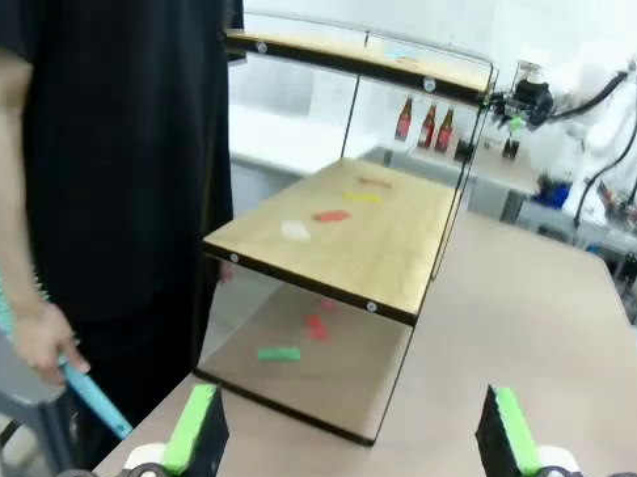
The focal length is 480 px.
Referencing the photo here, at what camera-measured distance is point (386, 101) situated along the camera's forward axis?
2.27 meters

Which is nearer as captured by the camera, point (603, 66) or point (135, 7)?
point (135, 7)

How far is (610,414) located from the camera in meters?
0.52

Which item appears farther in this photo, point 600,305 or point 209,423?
point 600,305

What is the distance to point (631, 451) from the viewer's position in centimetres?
45.7

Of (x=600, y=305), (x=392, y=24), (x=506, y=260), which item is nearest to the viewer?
(x=600, y=305)

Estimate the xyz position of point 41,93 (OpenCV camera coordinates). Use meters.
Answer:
(-0.332, -0.174, 0.485)

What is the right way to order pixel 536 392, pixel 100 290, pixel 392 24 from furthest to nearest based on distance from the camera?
pixel 392 24, pixel 100 290, pixel 536 392

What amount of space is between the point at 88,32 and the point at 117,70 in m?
0.06

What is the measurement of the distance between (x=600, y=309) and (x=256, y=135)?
3.513ft

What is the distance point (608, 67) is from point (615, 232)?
1.26 m

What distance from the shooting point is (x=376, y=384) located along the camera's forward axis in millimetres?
524

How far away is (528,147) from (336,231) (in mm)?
2895

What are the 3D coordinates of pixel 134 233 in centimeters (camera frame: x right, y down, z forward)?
(-25.1, -0.8, 61.7)

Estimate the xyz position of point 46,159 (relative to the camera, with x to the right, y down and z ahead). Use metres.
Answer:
(-0.334, -0.099, 0.514)

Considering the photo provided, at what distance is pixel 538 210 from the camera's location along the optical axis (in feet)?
6.64

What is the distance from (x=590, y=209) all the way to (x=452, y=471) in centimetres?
198.3

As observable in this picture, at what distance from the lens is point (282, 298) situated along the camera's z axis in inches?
25.76

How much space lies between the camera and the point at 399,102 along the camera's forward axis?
225.4 centimetres

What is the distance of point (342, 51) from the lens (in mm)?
325

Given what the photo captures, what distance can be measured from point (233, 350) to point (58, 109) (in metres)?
0.36

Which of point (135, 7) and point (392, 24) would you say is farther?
point (392, 24)

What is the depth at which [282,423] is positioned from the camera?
446 millimetres
